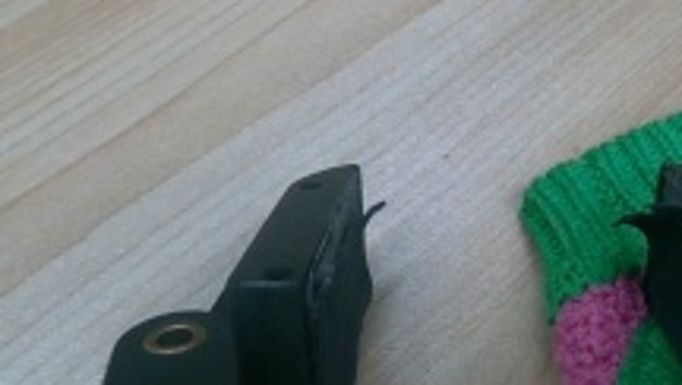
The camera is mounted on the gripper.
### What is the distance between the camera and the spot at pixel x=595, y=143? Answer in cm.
~12.1cm

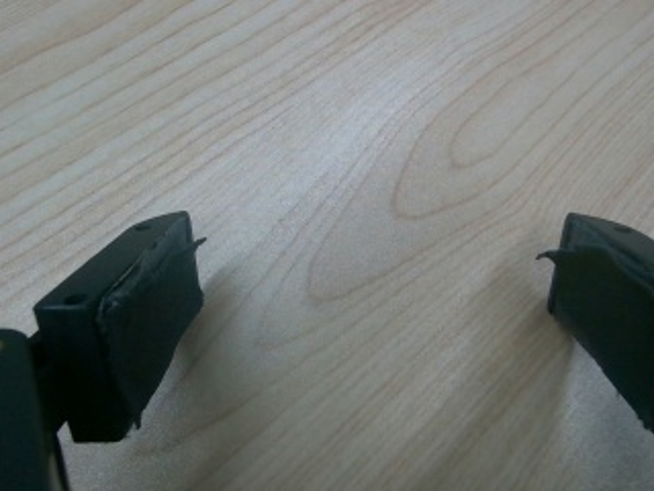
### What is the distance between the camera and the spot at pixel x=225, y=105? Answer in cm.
~13.2cm

